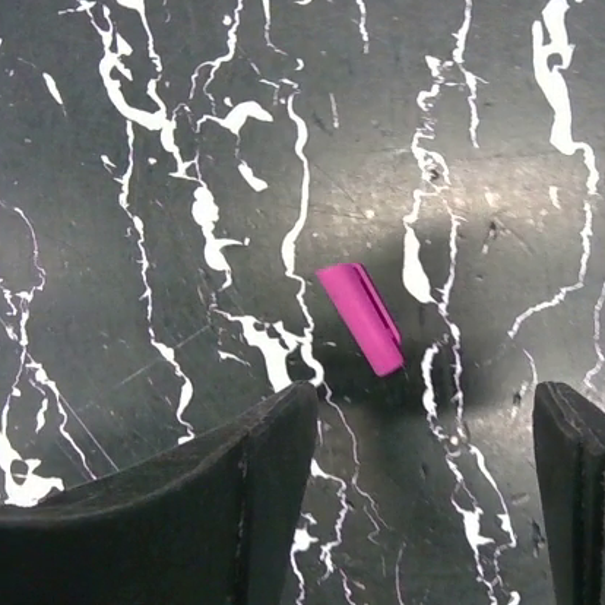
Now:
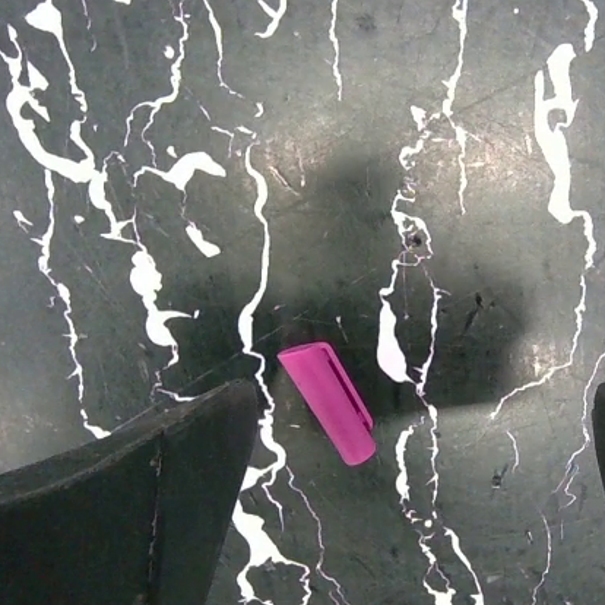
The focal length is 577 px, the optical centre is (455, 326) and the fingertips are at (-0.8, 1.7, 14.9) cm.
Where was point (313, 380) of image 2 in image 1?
[347, 300]
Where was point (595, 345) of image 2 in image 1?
[603, 267]
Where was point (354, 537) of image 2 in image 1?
[386, 452]
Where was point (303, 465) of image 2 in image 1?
[338, 381]
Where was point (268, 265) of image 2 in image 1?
[307, 197]
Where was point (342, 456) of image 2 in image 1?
[373, 367]
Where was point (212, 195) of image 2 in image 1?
[261, 137]
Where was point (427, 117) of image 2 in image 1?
[441, 65]
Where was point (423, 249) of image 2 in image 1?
[441, 180]
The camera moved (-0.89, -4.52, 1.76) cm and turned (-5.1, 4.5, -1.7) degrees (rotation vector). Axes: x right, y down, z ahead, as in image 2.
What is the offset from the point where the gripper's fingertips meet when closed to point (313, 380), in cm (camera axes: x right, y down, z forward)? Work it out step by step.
Match in image 1: (347, 300)
Lens distortion: small
Without the rotation = (347, 300) rotated by (5.1, -4.5, 1.7) degrees = (300, 243)
Parallax in y = 243 − 380 = -137 px
Pixels from centre = 243 − 326 = -83 px
Depth = (focal length × move down − pixels from centre × move ahead) / parallax = (577 × (-4.52) − (-83) × 1.76) / (-137) = (-2608.04 − (-146.08)) / (-137) = -2461.96 / (-137) = 18.0 cm
Right of the camera = (x − centre x) × depth / focal length = (313 − 455) × 18.0 / 577 = -4.4 cm
Down from the camera = (y − centre y) × depth / focal length = (380 − 326) × 18.0 / 577 = 1.7 cm
Offset = (right, down, depth) − fingertips = (-4.4, 1.7, 18.0) − (-0.8, 1.7, 14.9) = (-3.6, 0.0, 3.1) cm
Is that point where the fingertips would close? no
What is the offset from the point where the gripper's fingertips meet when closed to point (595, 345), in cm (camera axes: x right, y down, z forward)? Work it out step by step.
Match in image 1: (603, 267)
Lens distortion: small
Without the rotation = (603, 267) rotated by (5.1, -4.5, 1.7) degrees = (560, 220)
Parallax in y = 220 − 345 = -125 px
Pixels from centre = 220 − 326 = -106 px
Depth = (focal length × move down − pixels from centre × move ahead) / parallax = (577 × (-4.52) − (-106) × 1.76) / (-125) = (-2608.04 − (-186.56)) / (-125) = -2421.48 / (-125) = 19.4 cm
Right of the camera = (x − centre x) × depth / focal length = (595 − 455) × 19.4 / 577 = 4.7 cm
Down from the camera = (y − centre y) × depth / focal length = (345 − 326) × 19.4 / 577 = 0.6 cm
Offset = (right, down, depth) − fingertips = (4.7, 0.6, 19.4) − (-0.8, 1.7, 14.9) = (5.5, -1.1, 4.5) cm
Is that point where the fingertips would close? no
